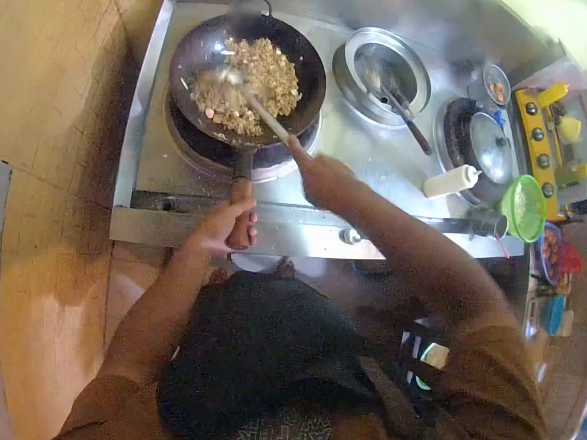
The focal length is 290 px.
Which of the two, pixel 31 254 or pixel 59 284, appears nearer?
pixel 31 254

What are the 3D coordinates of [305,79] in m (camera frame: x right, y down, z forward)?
(0.039, -0.331, 0.638)

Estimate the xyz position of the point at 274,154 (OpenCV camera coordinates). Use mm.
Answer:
(-41, -146, 643)

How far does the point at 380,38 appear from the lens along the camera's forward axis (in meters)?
0.71

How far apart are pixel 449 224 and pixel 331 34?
68.5 centimetres

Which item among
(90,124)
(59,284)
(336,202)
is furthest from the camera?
(90,124)

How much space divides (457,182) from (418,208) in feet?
0.61

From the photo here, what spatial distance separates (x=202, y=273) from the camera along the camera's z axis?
0.46m

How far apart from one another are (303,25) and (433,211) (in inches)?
27.43

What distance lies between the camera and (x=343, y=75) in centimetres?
77.1

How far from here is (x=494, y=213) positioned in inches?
31.67

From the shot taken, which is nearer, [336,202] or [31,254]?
[336,202]

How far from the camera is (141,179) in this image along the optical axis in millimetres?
605

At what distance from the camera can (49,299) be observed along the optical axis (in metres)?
0.59

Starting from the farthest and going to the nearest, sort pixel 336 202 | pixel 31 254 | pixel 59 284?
pixel 59 284
pixel 31 254
pixel 336 202

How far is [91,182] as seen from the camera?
0.82 meters

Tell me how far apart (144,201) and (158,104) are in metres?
0.25

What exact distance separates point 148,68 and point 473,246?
103.9 centimetres

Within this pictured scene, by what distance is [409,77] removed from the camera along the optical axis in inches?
34.20

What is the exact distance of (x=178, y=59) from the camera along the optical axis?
1.813 ft

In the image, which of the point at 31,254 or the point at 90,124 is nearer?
the point at 31,254

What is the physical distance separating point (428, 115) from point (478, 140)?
0.648 ft

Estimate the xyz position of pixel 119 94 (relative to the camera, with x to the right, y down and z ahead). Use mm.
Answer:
(-683, -506, 937)
